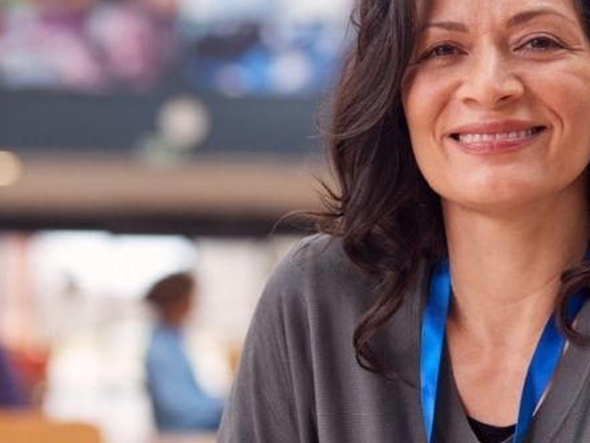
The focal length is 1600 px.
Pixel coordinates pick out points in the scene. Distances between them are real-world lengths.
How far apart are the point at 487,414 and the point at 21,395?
5.11 m

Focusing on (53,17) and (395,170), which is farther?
(53,17)

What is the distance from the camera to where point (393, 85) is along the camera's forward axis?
1.64m

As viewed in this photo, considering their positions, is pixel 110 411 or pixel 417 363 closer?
pixel 417 363

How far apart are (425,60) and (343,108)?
0.35 ft

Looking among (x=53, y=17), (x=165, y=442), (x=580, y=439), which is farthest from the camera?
(x=53, y=17)

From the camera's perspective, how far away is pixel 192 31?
1801cm

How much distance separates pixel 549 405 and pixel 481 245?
19 centimetres

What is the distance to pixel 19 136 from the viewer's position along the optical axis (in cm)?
1748

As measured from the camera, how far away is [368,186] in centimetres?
172

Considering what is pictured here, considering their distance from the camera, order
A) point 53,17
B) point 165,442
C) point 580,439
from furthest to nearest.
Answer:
point 53,17, point 165,442, point 580,439

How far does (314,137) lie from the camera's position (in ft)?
6.02

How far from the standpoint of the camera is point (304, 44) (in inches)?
718

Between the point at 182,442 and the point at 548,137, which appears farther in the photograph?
the point at 182,442

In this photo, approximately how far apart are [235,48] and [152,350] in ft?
37.3

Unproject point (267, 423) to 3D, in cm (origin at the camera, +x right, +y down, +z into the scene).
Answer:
(-3, 21, 166)

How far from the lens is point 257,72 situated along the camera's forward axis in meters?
18.1

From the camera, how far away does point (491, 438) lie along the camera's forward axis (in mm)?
1568

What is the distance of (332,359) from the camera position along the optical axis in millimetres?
1652

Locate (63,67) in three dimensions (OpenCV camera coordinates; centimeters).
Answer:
(-255, -170, 1767)

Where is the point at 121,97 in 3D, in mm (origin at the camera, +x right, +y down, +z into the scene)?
(-1908, -1358, 17654)

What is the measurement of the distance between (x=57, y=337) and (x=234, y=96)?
628 cm

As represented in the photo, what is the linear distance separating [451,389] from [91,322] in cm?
2122
